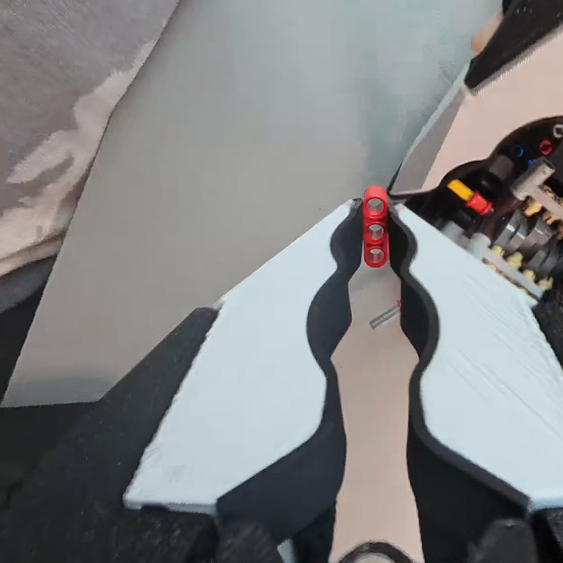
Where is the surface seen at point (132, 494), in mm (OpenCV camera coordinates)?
(-17, 27, 70)

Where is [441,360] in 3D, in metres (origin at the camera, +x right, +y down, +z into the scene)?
(0.027, 0.013, 0.081)

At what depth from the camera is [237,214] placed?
0.221 meters

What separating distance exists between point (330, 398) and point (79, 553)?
0.035 m

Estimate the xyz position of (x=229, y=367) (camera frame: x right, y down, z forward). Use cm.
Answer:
(-0.7, 1.4, 8.6)

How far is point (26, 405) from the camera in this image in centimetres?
24.5

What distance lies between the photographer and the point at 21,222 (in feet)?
0.737

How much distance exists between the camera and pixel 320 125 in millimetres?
211

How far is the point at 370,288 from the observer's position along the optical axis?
217 millimetres

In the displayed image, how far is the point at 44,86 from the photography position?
0.182 metres

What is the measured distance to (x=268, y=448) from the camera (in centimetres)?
7.2

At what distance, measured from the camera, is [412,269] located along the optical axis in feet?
0.338

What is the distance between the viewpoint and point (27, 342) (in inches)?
9.52
